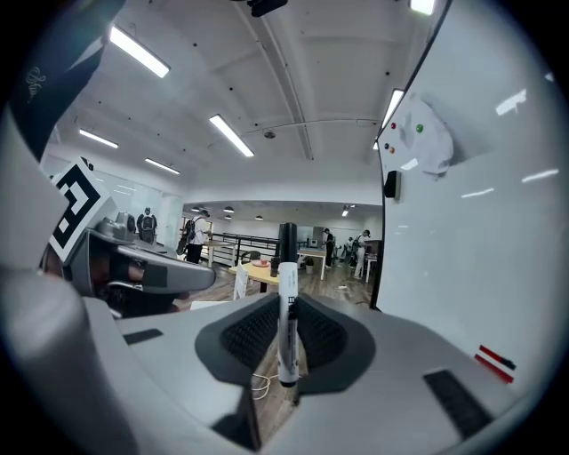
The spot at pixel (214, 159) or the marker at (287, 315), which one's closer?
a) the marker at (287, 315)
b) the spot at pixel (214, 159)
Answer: a
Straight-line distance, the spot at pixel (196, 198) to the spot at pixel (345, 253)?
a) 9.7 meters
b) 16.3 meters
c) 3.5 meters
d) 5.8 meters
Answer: d
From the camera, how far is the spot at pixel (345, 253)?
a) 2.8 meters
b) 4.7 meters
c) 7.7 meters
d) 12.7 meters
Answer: b
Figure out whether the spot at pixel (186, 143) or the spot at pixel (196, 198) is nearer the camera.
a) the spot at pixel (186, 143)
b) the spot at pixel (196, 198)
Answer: a
